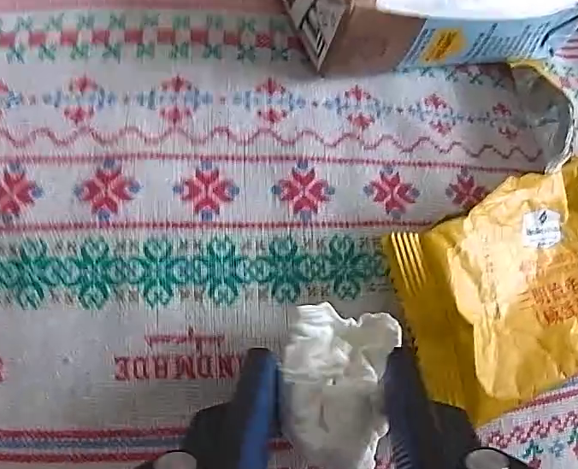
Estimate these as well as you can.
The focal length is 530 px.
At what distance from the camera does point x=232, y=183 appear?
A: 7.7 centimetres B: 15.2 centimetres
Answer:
B
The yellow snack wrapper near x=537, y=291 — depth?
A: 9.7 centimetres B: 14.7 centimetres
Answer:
B
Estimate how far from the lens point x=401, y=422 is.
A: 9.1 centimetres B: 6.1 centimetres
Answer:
A
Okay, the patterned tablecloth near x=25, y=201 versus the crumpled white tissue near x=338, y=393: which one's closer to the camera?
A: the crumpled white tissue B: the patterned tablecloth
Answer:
A
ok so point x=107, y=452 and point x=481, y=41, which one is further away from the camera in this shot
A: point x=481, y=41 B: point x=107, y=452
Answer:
A
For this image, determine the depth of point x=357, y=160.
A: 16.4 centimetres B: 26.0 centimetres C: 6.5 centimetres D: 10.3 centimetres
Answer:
A
